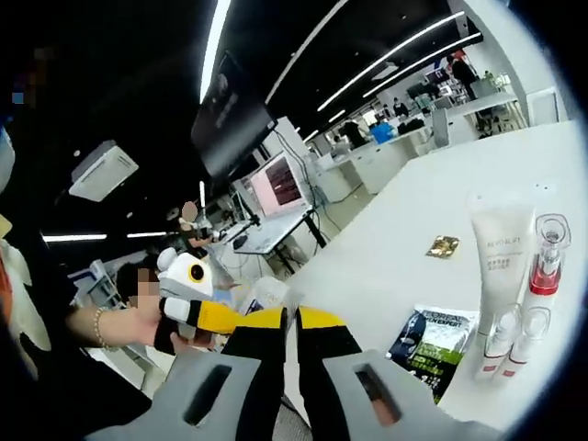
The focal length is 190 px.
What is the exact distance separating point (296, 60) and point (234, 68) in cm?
281.5

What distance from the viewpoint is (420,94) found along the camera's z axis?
341.2 centimetres

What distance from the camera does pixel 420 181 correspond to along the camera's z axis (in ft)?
2.131

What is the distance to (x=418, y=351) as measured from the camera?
17.4 centimetres

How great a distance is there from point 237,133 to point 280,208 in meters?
0.368

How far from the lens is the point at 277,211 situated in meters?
0.884

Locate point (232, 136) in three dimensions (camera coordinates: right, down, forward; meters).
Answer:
(-0.223, -0.327, 0.676)

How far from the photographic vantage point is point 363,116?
4798 mm

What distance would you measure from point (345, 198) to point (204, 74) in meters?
3.190

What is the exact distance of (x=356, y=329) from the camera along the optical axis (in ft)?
0.951

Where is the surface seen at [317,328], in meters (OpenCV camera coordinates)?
(0.012, 0.050, 0.080)

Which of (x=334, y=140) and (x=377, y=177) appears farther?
(x=334, y=140)

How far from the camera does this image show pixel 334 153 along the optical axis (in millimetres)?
4084

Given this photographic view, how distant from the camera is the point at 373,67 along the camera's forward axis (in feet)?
11.715

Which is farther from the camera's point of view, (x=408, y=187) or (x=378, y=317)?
(x=408, y=187)

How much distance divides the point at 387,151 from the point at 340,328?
2724mm

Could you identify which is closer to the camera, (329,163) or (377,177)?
(377,177)
